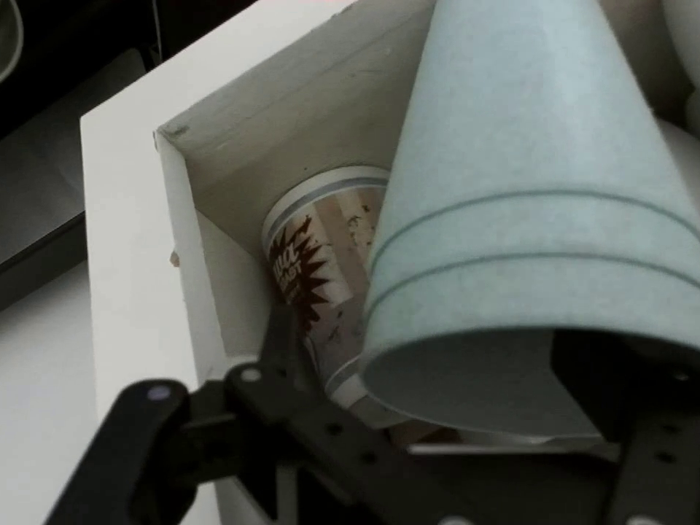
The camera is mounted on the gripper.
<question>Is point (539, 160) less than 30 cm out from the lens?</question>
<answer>Yes</answer>
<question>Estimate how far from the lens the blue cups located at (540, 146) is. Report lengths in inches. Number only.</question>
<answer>5.2</answer>
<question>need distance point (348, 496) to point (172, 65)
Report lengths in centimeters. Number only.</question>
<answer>21.3</answer>
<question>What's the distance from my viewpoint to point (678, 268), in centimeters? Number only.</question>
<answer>11.3</answer>
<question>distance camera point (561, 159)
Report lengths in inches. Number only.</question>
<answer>5.0</answer>
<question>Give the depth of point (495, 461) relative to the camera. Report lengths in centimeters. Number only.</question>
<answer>9.4</answer>
